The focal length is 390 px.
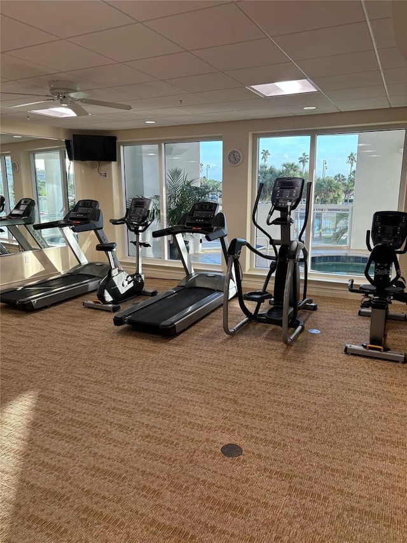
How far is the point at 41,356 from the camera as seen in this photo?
3910 mm

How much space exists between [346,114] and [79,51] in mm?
3861

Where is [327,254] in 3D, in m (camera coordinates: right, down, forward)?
(1.97, -0.27, 6.14)

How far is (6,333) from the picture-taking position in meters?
4.54

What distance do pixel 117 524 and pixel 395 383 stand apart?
98.3 inches

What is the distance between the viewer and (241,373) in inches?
139

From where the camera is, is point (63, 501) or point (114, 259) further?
point (114, 259)

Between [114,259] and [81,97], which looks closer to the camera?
[81,97]

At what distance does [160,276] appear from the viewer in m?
7.16

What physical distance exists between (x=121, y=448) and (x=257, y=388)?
4.08 ft

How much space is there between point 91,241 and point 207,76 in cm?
481

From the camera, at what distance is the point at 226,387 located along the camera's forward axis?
10.8 ft

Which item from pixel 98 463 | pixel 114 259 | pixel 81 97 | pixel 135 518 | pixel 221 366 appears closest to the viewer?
pixel 135 518

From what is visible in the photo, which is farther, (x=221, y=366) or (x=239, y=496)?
(x=221, y=366)

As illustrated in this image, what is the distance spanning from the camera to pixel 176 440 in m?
2.62

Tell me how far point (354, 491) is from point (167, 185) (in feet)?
19.2

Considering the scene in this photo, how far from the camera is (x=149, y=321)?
4.41m

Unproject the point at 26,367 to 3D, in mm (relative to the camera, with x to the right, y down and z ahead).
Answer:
(-1674, 908, 3670)

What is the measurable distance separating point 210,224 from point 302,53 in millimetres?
2472

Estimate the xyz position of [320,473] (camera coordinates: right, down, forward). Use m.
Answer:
(0.70, 1.20, 2.31)

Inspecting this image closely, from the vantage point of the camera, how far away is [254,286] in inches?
251

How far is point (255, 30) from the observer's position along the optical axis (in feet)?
8.23

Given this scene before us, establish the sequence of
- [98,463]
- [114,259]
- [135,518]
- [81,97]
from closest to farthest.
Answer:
[135,518], [98,463], [81,97], [114,259]
